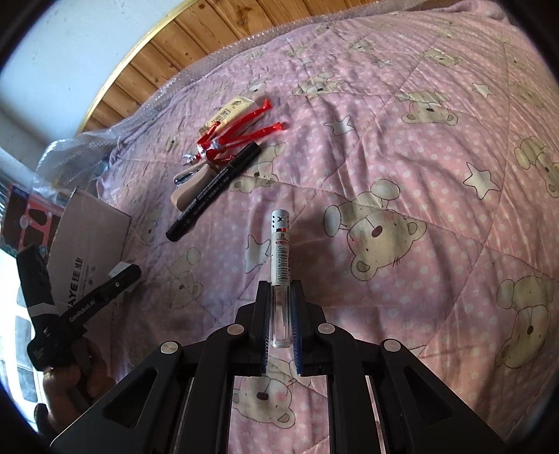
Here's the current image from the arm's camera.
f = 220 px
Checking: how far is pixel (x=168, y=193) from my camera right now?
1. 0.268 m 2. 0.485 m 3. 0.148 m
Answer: 1.
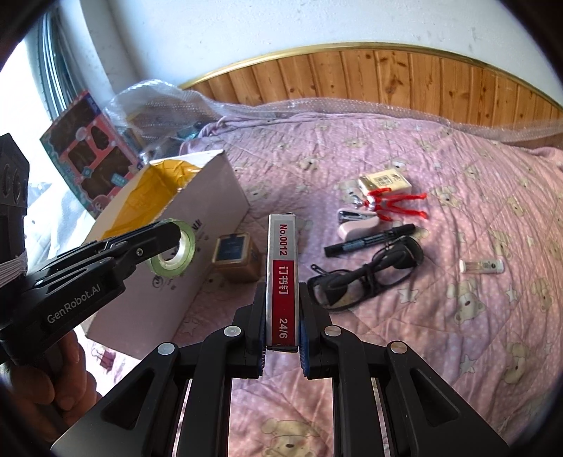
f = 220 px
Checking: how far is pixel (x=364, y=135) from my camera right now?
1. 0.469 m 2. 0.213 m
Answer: 1.
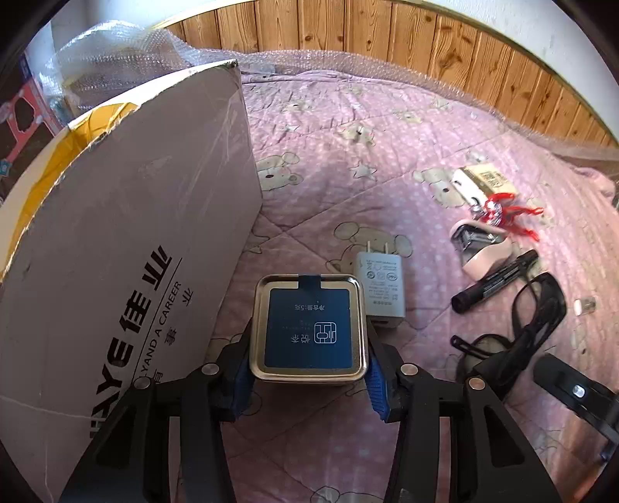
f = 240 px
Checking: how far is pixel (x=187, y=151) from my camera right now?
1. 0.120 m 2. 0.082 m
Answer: 2.
